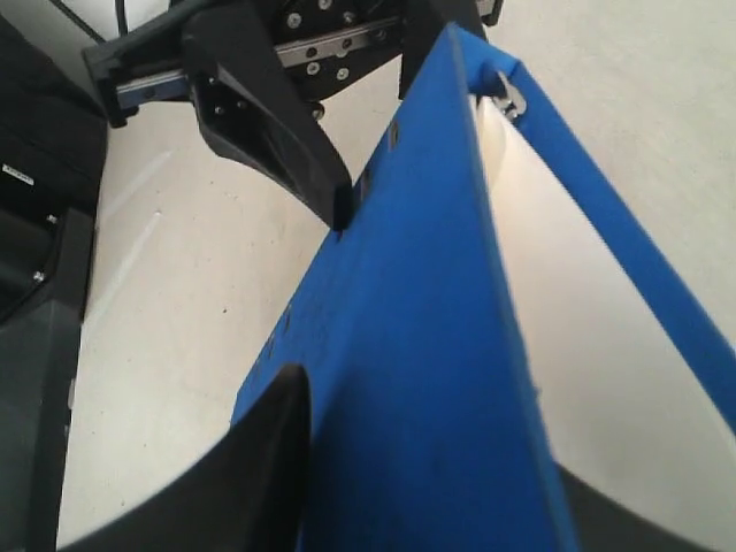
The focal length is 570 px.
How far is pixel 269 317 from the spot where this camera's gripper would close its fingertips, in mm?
193

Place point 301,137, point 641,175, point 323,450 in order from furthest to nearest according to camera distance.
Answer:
point 641,175
point 301,137
point 323,450

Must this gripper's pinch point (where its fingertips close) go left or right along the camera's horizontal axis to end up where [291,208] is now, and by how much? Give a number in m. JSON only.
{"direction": "left", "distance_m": 0.045}

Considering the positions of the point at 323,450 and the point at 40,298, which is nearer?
the point at 323,450

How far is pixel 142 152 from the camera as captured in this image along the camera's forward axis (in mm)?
537

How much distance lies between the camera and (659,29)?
24.0 centimetres

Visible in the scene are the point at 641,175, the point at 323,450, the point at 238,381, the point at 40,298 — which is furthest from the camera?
the point at 40,298

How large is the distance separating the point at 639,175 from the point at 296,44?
0.438ft

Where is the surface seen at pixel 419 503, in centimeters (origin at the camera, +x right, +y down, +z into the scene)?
(0.6, 2.9, 6.7)

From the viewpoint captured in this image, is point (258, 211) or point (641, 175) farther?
point (258, 211)

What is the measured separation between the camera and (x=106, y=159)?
592 millimetres

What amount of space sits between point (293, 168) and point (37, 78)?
530 mm

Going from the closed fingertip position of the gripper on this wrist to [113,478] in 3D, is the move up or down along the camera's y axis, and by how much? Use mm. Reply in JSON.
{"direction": "down", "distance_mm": 96}

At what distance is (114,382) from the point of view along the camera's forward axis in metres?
0.370

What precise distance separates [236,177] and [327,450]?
342mm

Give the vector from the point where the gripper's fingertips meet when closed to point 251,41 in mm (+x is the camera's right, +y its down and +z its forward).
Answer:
(-31, -89, 35)

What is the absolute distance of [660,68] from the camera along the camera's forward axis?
230 mm

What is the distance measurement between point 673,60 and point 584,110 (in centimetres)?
3.7

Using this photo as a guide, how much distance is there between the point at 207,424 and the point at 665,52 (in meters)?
0.273

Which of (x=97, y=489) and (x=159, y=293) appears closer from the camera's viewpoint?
(x=97, y=489)

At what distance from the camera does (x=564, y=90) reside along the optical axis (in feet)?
0.840

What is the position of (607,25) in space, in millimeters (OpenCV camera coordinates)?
(109, -103, 259)

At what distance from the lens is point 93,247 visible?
19.56 inches

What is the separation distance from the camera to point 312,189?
14.9 cm

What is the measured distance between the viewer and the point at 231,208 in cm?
38.7

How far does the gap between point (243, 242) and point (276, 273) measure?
0.162 feet

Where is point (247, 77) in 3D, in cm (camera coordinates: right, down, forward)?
(-3.1, -4.6, 14.9)
